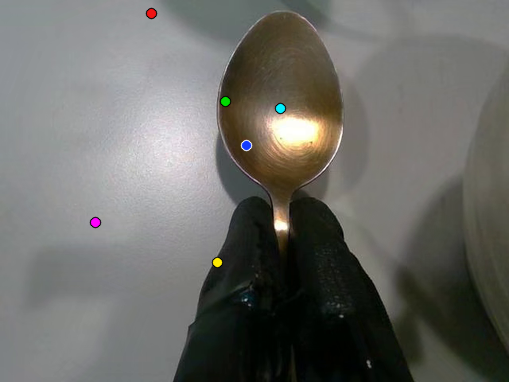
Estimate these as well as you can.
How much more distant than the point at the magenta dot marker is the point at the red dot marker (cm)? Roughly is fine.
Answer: 2
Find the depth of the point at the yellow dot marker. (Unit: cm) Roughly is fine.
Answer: 7
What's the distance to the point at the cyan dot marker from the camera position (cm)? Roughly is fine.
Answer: 11
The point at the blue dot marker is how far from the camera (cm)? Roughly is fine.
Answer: 11
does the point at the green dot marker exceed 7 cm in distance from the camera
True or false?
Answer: True.
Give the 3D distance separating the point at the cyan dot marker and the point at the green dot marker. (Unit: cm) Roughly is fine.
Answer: 2
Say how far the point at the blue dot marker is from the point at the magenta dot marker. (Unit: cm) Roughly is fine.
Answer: 6
